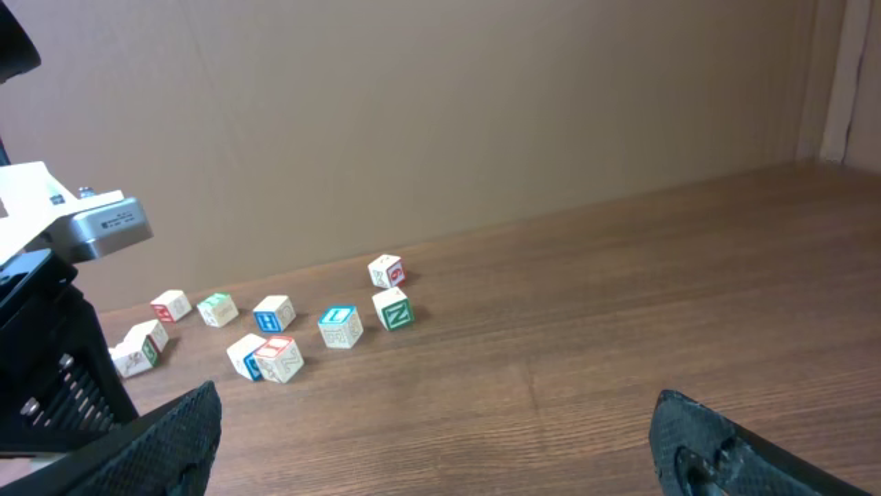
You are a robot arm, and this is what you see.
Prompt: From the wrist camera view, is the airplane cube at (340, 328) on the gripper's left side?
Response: yep

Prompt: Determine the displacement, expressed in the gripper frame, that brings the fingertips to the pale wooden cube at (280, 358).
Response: left: 14.6 cm / down: 19.4 cm / forward: 25.9 cm

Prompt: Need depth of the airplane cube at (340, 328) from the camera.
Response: 43.6 cm

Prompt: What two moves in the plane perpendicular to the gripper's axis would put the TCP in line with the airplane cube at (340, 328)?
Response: left: 9.5 cm / down: 18.2 cm

